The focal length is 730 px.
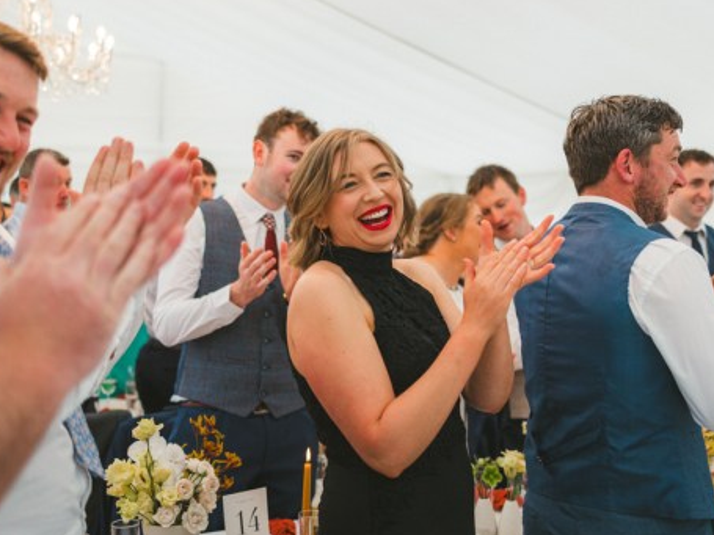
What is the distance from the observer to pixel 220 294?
7.96ft

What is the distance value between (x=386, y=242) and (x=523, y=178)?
8445 millimetres

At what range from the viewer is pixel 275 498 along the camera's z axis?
260cm

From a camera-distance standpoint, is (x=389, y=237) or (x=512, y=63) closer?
(x=389, y=237)

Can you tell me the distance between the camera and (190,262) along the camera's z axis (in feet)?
8.62

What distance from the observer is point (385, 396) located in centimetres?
138

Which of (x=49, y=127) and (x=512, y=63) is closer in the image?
(x=512, y=63)

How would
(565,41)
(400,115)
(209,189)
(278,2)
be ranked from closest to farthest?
1. (209,189)
2. (565,41)
3. (278,2)
4. (400,115)

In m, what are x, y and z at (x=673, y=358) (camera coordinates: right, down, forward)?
(0.68, 0.20, 1.55)

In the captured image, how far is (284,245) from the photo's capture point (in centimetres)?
245

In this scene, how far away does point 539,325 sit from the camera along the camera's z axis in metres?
1.84

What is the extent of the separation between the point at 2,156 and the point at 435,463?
988 mm

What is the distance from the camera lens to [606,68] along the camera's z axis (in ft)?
18.4

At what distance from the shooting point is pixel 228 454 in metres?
2.17

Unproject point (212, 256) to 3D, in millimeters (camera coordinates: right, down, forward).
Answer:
(-522, -40, 2650)

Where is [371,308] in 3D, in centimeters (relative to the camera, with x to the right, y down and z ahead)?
(3, 8, 152)

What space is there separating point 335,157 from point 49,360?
107 centimetres

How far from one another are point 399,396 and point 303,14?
577 cm

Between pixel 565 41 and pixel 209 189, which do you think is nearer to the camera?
pixel 209 189

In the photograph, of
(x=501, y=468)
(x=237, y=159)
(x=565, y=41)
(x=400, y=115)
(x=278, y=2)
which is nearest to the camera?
(x=501, y=468)

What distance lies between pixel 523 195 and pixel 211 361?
7.11ft

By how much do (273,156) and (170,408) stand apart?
1.03 metres

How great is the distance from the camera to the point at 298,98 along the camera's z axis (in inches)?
352
